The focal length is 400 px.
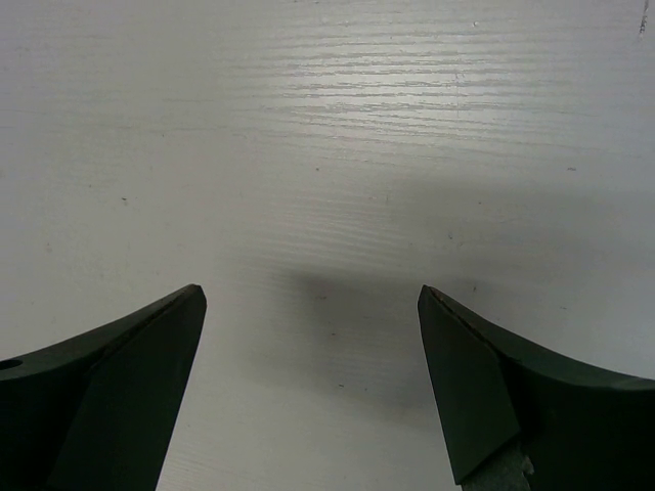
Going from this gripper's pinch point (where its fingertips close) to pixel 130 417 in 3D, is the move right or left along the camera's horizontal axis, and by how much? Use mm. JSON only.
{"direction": "left", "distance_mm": 41}

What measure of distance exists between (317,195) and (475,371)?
12.8 centimetres

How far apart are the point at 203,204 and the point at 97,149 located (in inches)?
2.84

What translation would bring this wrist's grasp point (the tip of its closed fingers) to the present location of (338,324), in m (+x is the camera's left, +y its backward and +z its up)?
(-0.012, -0.067, -0.023)

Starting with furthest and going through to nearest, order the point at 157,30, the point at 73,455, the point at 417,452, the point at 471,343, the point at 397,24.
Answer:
the point at 417,452 → the point at 157,30 → the point at 397,24 → the point at 471,343 → the point at 73,455

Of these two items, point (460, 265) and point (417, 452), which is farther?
point (417, 452)

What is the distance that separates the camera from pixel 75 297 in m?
0.257

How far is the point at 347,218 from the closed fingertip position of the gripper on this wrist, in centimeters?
6.4

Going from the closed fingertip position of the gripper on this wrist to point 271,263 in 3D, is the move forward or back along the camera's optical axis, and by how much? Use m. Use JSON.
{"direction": "forward", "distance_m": 0.068}

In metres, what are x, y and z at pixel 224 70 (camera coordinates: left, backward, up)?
(0.052, -0.200, 0.091)

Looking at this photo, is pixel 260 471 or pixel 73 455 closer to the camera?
pixel 73 455

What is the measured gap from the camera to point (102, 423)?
8.3cm

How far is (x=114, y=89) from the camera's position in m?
0.217

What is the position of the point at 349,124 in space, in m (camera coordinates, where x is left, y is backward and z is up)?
(-0.010, -0.191, 0.061)

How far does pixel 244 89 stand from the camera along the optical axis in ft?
0.655

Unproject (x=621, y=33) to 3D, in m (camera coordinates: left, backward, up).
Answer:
(-0.117, -0.157, 0.087)

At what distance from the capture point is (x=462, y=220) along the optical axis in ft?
0.620

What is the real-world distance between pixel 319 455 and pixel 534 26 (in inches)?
9.69

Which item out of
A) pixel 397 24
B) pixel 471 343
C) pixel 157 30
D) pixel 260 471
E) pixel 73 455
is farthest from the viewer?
pixel 260 471

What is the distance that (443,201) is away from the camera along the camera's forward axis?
189 mm

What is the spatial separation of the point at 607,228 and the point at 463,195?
63mm

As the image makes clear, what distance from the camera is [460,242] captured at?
0.628ft

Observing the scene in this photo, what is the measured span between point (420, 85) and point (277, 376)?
173 millimetres

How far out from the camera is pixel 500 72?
171 millimetres

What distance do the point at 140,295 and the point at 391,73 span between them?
0.190 m

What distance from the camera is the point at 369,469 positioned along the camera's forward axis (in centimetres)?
23.3

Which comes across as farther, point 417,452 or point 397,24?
point 417,452
